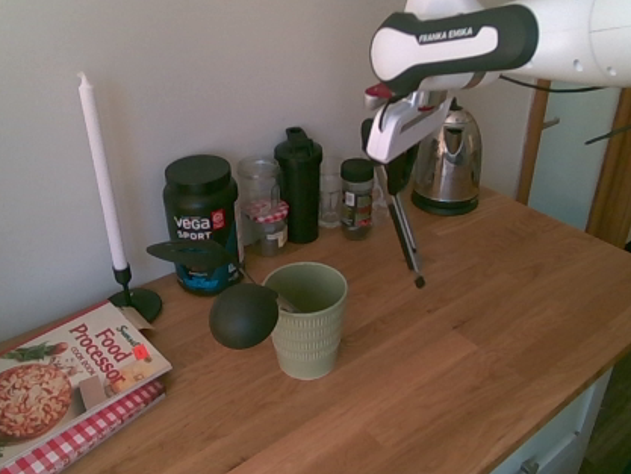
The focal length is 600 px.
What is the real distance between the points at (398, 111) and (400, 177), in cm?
14.3
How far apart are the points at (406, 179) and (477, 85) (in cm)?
24.8
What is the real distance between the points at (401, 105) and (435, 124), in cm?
12.4
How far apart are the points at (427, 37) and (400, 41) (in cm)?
4.5
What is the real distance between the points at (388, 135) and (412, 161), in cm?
13.9
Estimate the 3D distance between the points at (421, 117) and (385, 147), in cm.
10.0
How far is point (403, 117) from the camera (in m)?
0.853
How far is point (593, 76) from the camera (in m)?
0.558
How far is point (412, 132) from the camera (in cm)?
90.3
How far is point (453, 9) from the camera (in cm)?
77.4
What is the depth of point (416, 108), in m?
0.879
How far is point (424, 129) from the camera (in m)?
0.938
